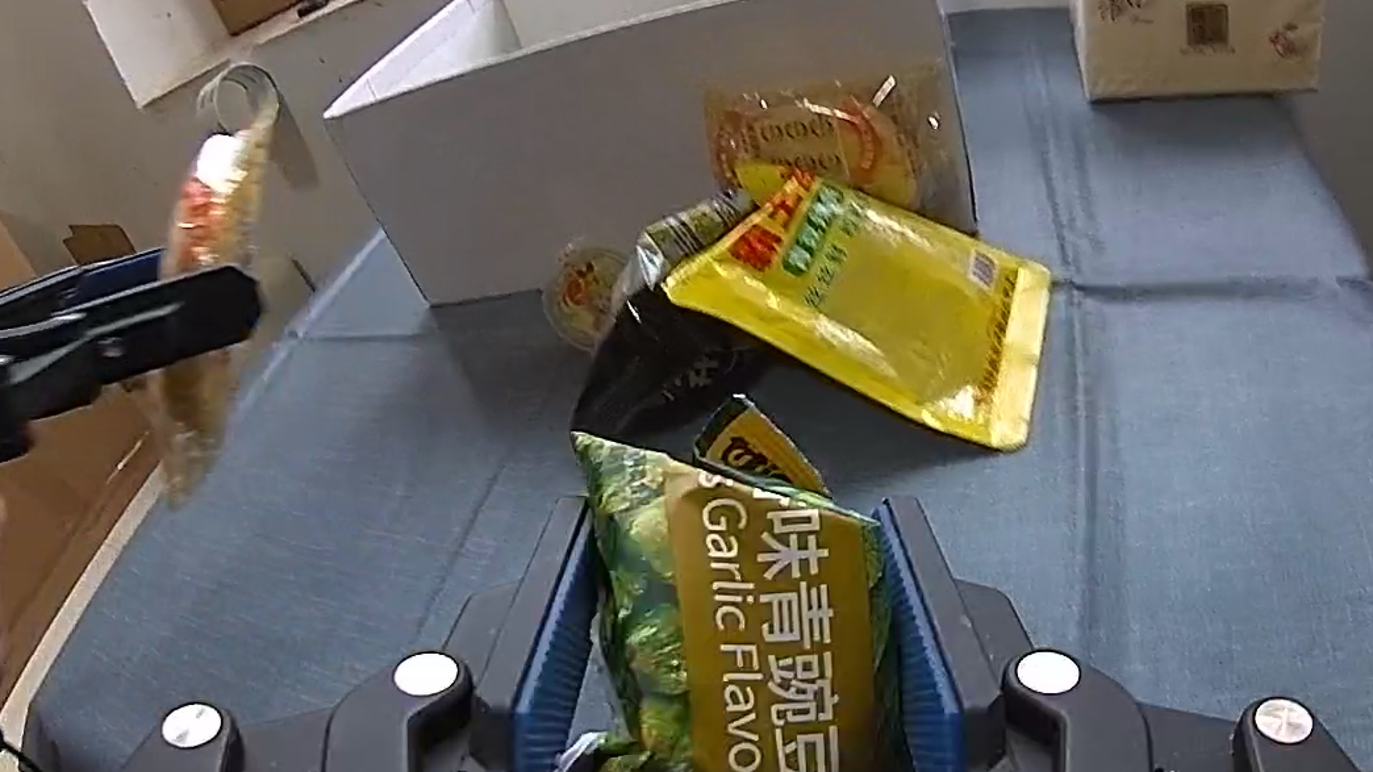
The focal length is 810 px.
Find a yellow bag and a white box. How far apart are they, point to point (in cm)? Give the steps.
Yellow bag: at (876, 309), depth ≈ 26.6 cm
White box: at (641, 138), depth ≈ 32.9 cm
Difference across the image ≈ 11.1 cm
Depth difference = 32.9 − 26.6 = 6.3 cm
Distance = √(difference across the image² + depth difference²) = √(11.1² + 6.3²) = 12.8 cm
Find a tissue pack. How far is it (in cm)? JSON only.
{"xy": [1193, 9], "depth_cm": 33.1}
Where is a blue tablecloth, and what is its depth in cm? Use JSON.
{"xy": [1204, 455], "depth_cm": 21.4}
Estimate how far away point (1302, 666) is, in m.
0.155
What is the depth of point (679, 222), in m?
0.288
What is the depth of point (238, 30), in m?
0.920
